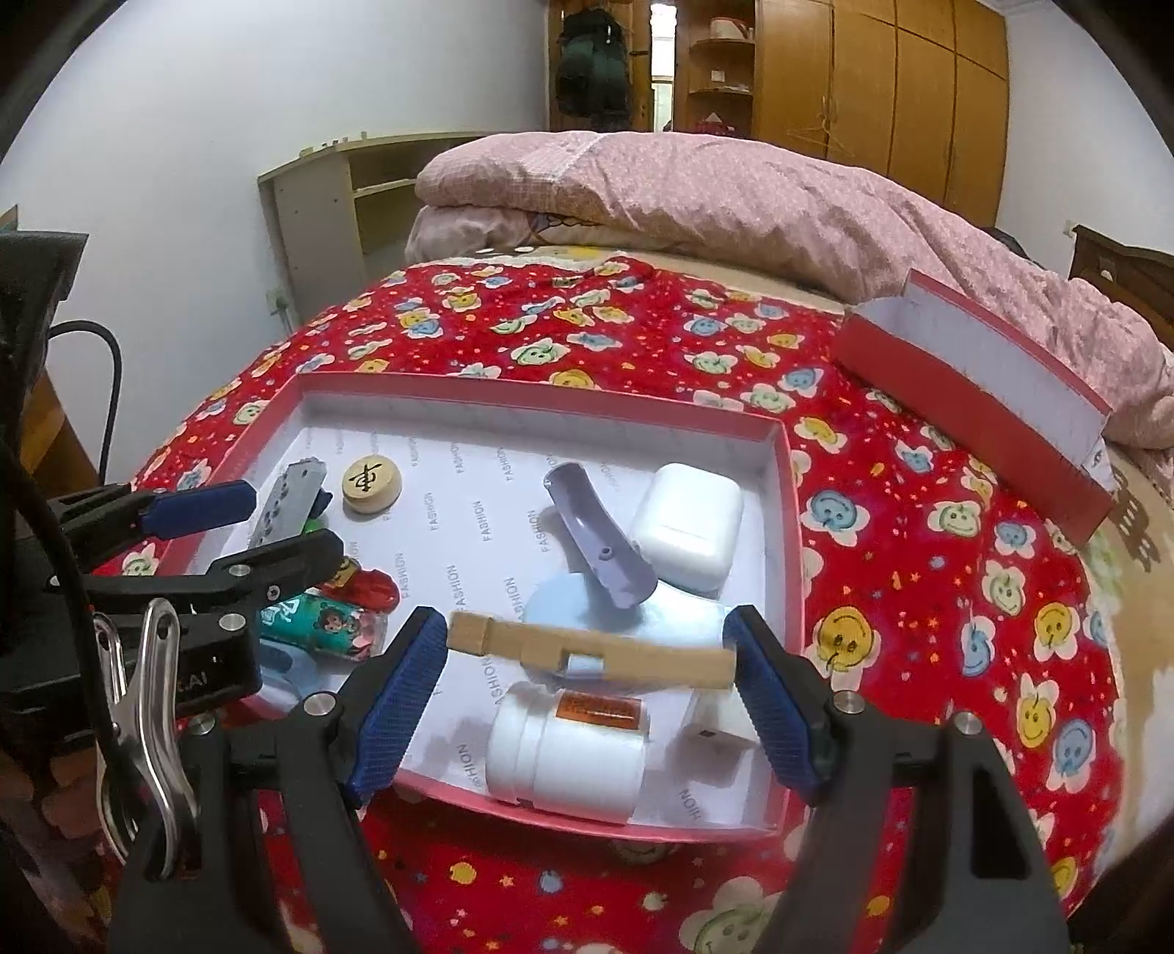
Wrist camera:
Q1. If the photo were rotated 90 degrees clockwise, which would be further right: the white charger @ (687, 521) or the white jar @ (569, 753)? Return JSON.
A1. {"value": "the white charger"}

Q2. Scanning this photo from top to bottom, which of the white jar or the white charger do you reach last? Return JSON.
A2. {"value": "the white jar"}

